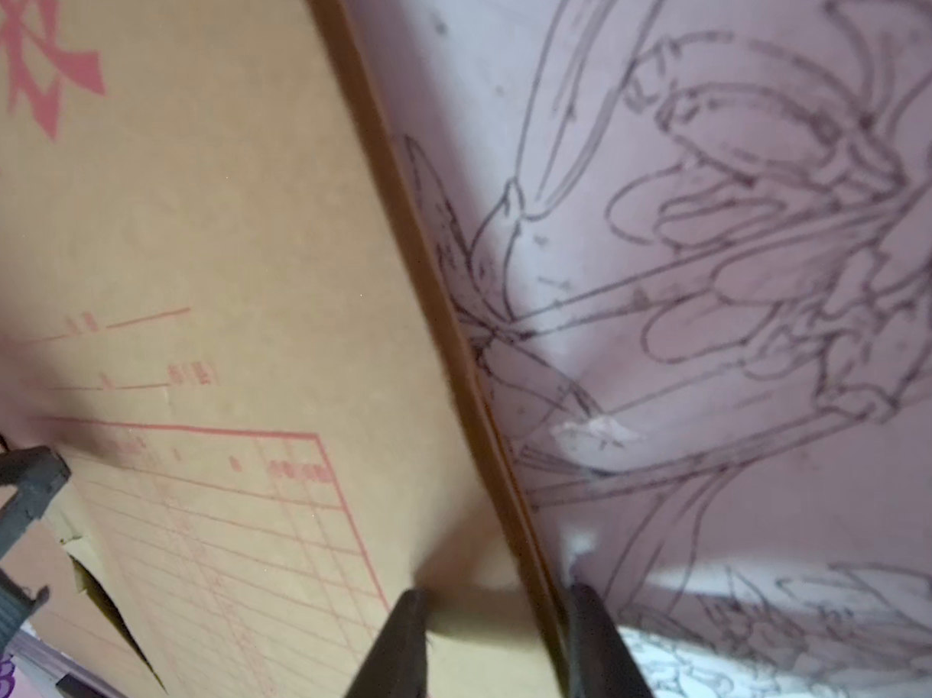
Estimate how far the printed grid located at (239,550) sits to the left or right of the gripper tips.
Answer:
Left: 69 millimetres
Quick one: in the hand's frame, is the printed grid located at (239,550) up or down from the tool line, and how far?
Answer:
Down: 24 millimetres
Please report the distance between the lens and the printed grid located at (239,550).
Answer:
Approximately 138 millimetres
